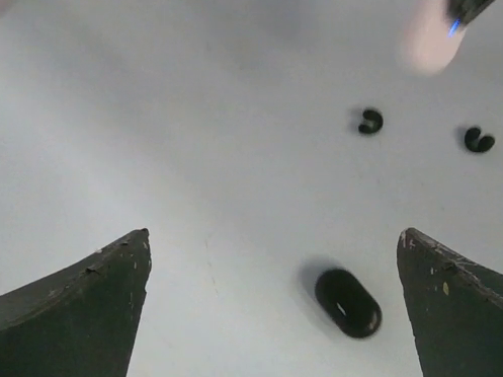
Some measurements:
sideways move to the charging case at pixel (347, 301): Right: 6 centimetres.
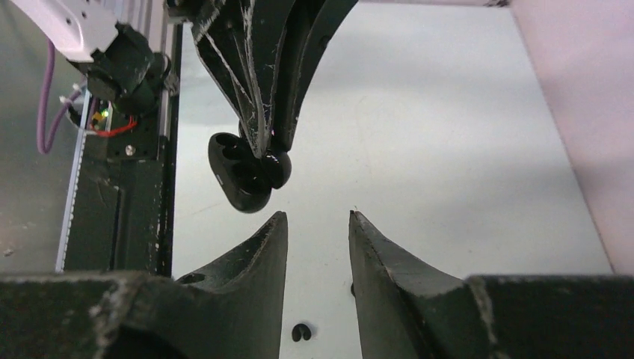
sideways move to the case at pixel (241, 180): Left: 5 centimetres.
